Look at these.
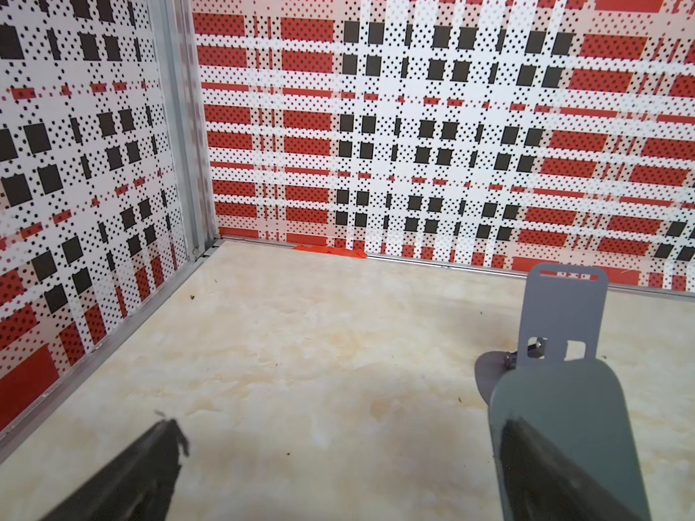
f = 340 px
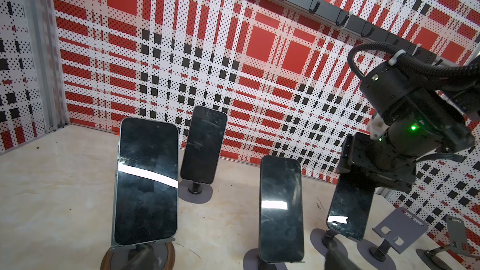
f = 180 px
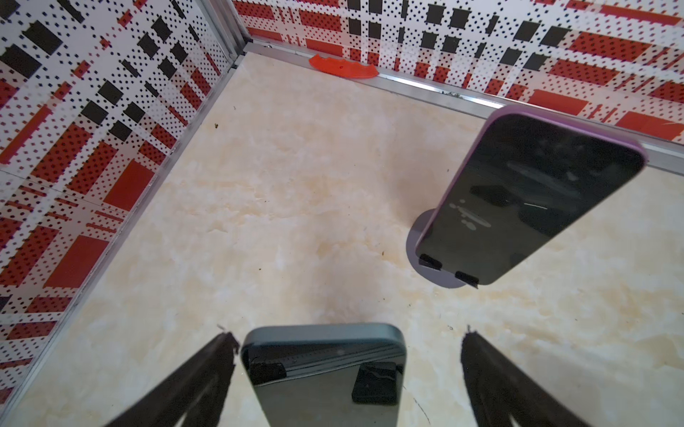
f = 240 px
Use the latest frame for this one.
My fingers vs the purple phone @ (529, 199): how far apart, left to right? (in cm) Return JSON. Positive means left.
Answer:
{"left_cm": -11.0}
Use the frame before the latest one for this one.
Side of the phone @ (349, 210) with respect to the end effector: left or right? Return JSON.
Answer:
{"value": "right"}
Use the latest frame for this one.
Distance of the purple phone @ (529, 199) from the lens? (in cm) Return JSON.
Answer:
{"value_cm": 14.3}
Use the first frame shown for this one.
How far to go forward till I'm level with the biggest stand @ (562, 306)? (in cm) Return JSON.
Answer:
{"value_cm": 14.4}
